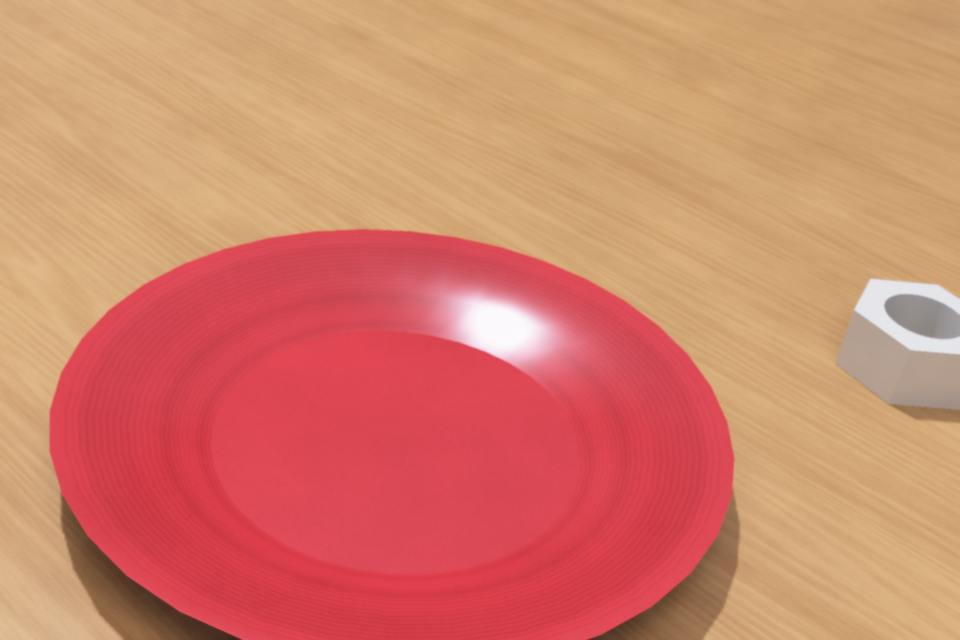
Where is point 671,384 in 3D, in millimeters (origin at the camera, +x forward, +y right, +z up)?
(314, 52, -18)

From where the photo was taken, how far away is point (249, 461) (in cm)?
28.5

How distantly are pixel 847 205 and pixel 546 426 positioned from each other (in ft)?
0.671

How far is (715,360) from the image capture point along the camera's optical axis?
0.353 meters

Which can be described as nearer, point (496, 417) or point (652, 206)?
point (496, 417)

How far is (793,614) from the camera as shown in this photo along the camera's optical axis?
0.270 metres

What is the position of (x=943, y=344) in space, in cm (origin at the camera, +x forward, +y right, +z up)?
(33.8, 13.6, -0.7)

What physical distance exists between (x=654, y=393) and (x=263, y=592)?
12.4 centimetres

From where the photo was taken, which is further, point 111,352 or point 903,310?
point 903,310

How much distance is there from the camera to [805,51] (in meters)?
0.597

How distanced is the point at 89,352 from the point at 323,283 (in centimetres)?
7.5

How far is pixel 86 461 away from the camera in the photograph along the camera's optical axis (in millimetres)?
262

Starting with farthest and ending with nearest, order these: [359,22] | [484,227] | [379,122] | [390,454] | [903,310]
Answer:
[359,22] → [379,122] → [484,227] → [903,310] → [390,454]

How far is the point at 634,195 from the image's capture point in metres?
0.439

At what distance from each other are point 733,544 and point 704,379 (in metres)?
0.048

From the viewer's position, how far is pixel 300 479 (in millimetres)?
282

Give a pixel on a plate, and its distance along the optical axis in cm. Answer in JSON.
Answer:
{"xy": [390, 443], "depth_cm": 29.7}

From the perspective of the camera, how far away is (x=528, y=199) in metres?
0.426
